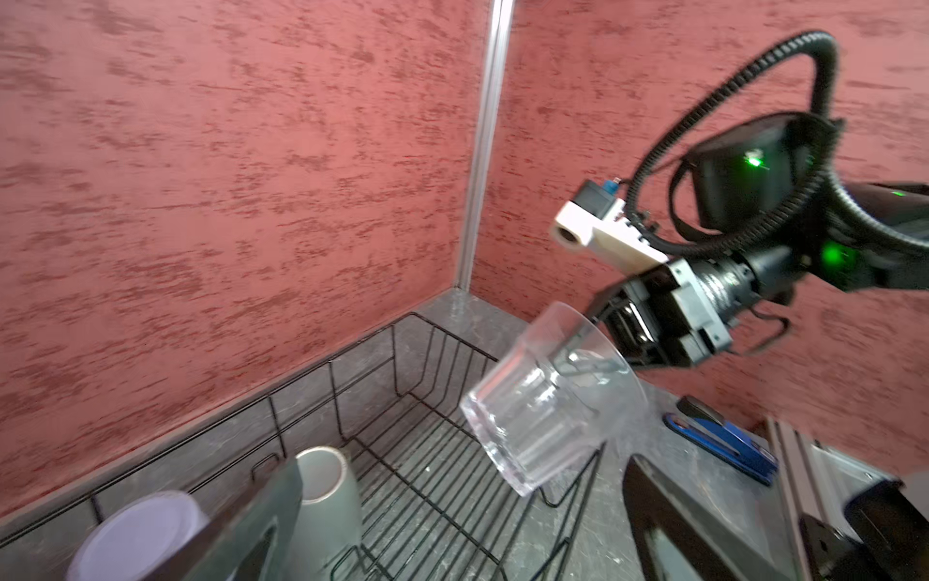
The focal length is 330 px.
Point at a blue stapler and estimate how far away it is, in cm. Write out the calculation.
Position in the image: (701, 424)
Endpoints: (714, 454), (733, 424)
Apparent size = sqrt((733 - 714)^2 + (454 - 424)^2) = 36 px
Actual size: about 5.5 cm
Distance = focal length * actual size / apparent size = 330 * 5.5 / 36 = 50.4 cm
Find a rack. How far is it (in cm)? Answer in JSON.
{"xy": [450, 525], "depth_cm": 38.7}
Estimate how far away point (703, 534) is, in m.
0.066
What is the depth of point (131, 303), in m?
0.367
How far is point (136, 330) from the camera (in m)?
0.380
